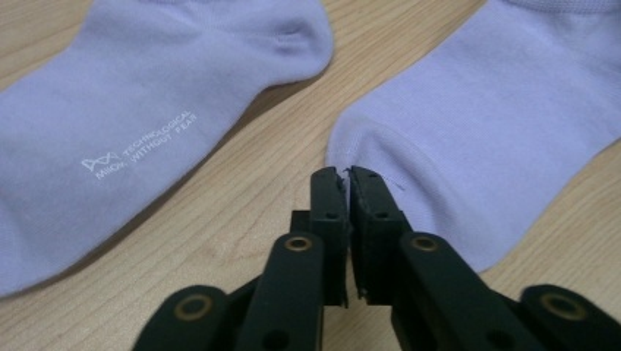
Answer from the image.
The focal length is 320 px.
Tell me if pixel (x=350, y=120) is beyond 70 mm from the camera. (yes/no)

Yes.

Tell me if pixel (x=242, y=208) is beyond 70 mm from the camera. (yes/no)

Yes.

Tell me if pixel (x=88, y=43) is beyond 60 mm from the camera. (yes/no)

Yes.

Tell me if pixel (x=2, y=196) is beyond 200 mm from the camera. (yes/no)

No.

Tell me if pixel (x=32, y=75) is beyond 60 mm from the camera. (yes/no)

Yes.

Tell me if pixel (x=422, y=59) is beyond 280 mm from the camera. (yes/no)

No.

